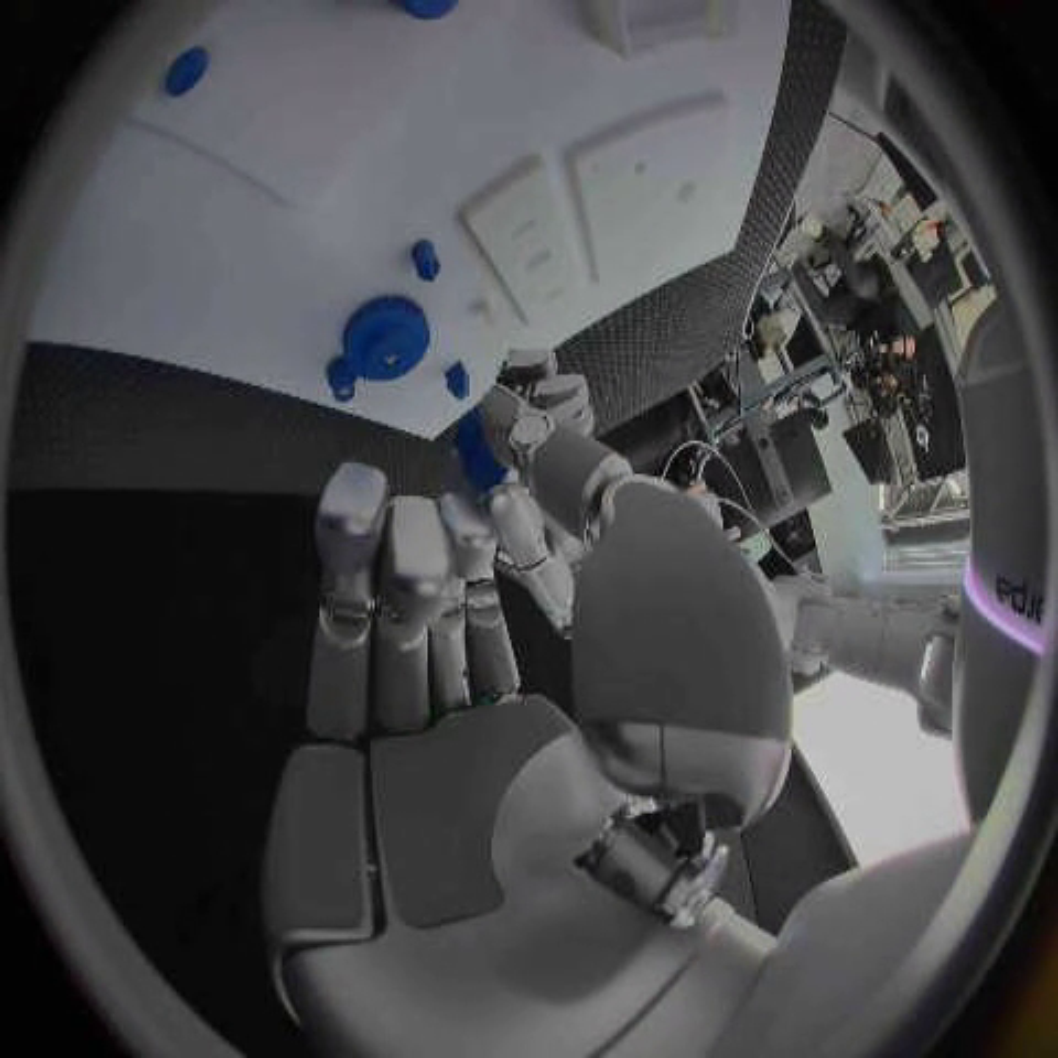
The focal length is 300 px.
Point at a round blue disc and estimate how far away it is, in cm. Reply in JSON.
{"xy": [386, 340], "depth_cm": 16.3}
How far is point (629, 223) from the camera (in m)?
0.161
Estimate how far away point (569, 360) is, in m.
0.320
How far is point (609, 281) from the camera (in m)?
0.215
